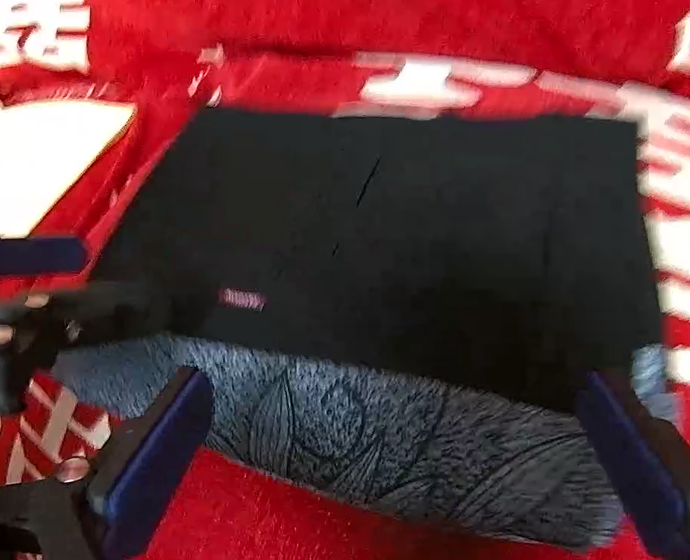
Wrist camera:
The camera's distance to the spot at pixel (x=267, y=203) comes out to 216 millimetres.
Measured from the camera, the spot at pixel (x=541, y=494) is 118 millimetres away.
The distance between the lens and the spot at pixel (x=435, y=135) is 215 millimetres.
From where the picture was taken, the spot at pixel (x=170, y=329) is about 179 millimetres away.
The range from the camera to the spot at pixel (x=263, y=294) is 183 millimetres.
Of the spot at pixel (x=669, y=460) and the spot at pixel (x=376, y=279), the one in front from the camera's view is the spot at pixel (x=669, y=460).
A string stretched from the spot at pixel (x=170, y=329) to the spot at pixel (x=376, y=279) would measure 86 millimetres.
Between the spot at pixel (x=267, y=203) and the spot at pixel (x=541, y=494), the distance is 168 millimetres.
